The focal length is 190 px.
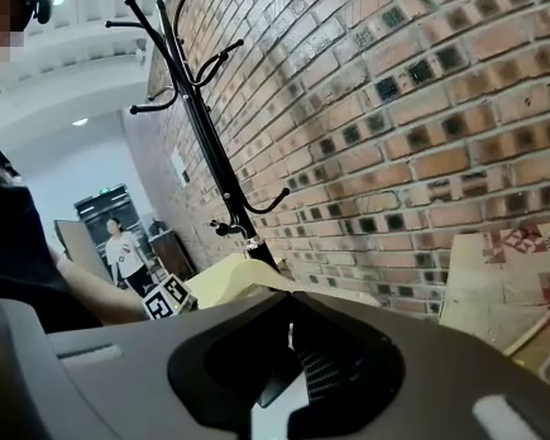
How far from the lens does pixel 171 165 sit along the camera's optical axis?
5.491 feet

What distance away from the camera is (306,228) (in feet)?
2.241

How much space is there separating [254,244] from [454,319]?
39.1 cm

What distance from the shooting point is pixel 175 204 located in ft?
7.617

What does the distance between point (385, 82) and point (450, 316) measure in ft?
1.415

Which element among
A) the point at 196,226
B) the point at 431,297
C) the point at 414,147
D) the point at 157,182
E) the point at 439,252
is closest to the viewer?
the point at 414,147

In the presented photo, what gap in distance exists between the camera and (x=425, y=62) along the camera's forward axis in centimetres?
21.4

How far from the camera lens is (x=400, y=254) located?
1.479ft

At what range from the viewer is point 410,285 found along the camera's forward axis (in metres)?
0.465

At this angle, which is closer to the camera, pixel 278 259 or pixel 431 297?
pixel 431 297

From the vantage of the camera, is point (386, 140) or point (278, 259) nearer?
point (386, 140)

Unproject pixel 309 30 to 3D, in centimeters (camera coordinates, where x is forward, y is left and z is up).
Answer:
(32.7, -7.4, 45.7)

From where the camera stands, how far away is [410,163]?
0.334 metres

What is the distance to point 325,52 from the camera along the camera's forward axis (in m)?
0.335

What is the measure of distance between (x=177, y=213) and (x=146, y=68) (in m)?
1.726

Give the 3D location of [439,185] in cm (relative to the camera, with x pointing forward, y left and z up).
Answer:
(30.8, -34.0, 6.5)

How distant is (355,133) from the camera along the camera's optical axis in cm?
39.2

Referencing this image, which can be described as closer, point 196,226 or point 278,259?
point 278,259

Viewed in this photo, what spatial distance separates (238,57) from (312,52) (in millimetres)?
321

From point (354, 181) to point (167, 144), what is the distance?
1694 millimetres

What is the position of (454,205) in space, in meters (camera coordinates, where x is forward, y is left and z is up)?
(0.299, -0.373, 0.021)

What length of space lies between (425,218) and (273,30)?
642 millimetres

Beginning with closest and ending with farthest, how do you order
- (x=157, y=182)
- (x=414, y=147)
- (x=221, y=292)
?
(x=414, y=147)
(x=221, y=292)
(x=157, y=182)
